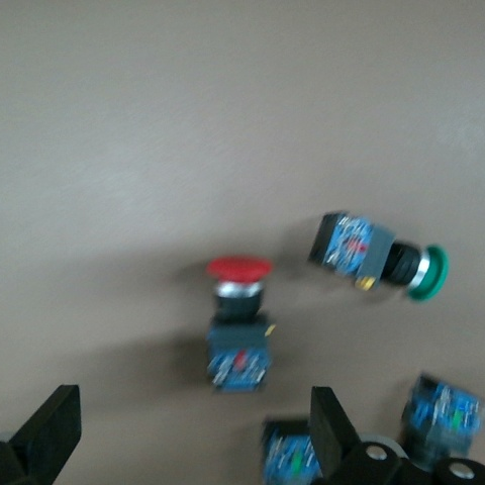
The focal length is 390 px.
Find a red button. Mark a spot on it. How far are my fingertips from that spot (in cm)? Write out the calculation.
Where the fingertips would meet: pixel (196, 394), depth ≈ 16.4 cm
Red button: pixel (232, 268), depth ≈ 23.8 cm
Forward = object depth − fingertip depth = 23.8 − 16.4 = 7.4 cm
Right of the fingertips ≈ 1.7 cm
Down from the fingertips ≈ -4.9 cm
Straight-line distance = √(forward² + right² + down²) = √(7.4² + 1.7² + (-4.9)²) = 9.0 cm
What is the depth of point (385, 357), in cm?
27.7
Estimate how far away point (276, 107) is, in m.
0.255
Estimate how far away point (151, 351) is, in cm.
25.7
